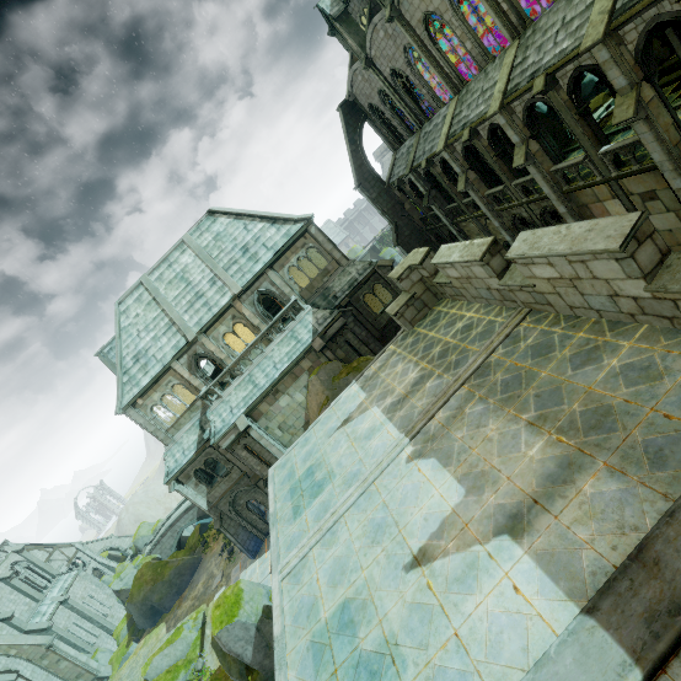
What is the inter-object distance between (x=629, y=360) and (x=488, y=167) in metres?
26.4

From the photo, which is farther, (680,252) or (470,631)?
(680,252)

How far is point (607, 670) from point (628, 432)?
2784 millimetres

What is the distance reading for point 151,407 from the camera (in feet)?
91.0

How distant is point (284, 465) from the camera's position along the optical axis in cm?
1347

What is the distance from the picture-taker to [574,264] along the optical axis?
6545mm

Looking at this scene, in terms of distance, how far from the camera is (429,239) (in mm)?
37415

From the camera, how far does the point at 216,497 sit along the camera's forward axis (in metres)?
28.6

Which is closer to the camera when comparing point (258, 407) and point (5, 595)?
point (258, 407)

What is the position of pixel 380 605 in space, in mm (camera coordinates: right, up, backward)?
(636, -4218, -6470)

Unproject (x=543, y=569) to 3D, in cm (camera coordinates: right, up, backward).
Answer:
(252, -283, -499)

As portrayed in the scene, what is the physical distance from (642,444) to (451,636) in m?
3.52

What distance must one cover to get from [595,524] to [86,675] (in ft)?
148

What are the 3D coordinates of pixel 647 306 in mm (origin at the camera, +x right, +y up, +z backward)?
(4751, 536, -6039)

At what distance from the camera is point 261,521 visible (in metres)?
29.9

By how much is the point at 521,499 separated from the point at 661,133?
15589 mm

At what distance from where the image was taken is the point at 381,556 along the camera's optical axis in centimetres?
720

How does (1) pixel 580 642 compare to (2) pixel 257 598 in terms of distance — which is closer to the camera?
(1) pixel 580 642

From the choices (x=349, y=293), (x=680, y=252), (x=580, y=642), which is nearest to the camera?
(x=580, y=642)

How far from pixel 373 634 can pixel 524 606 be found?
252 cm

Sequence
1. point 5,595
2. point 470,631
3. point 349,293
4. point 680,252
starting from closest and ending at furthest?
point 470,631, point 680,252, point 349,293, point 5,595

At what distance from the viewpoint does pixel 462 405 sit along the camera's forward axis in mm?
8536

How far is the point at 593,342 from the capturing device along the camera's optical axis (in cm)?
700
